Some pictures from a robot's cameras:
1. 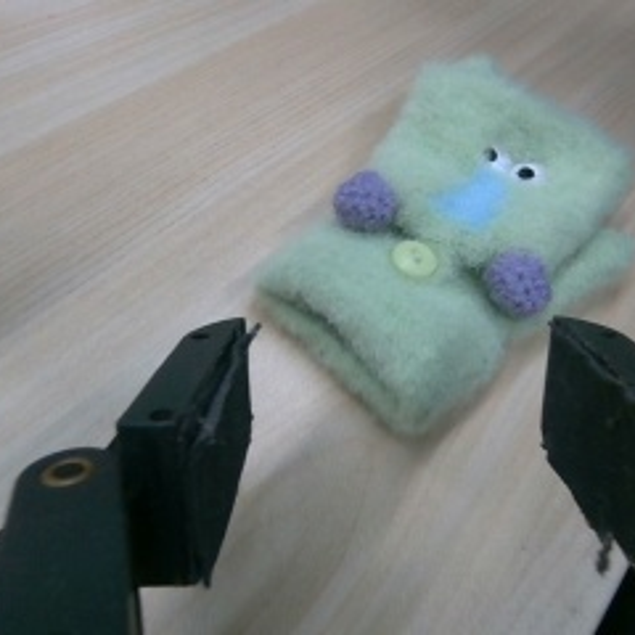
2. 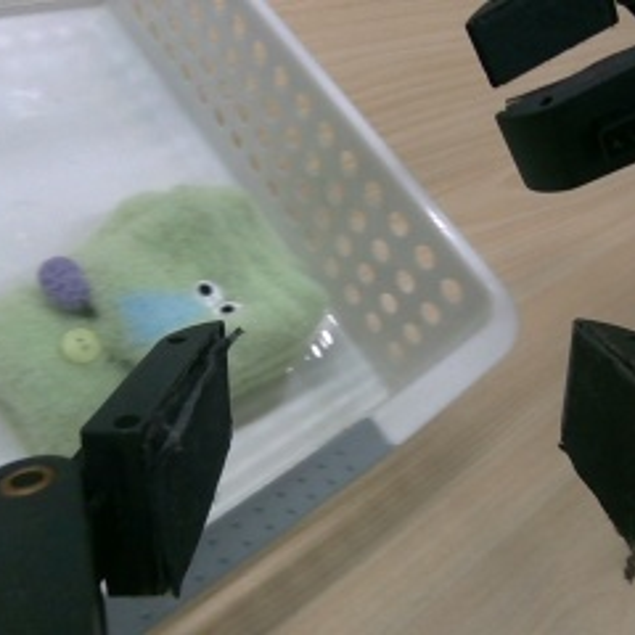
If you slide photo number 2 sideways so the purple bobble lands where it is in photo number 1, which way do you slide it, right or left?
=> right
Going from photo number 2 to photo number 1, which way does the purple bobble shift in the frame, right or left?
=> right
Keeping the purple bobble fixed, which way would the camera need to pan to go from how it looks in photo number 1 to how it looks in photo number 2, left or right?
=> right
